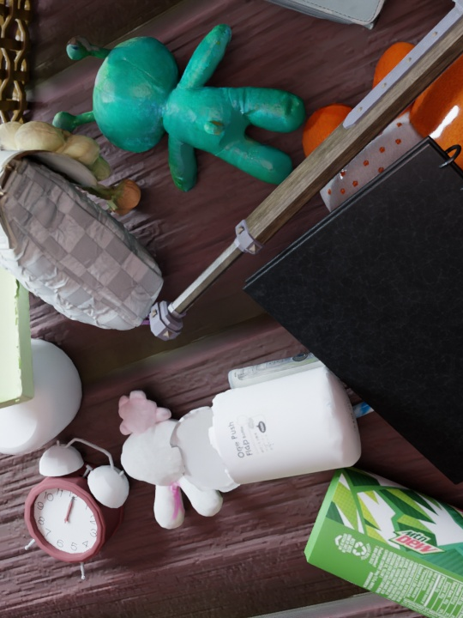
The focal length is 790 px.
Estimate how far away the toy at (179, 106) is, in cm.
58.9
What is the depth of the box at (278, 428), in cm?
61.9
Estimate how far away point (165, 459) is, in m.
0.664
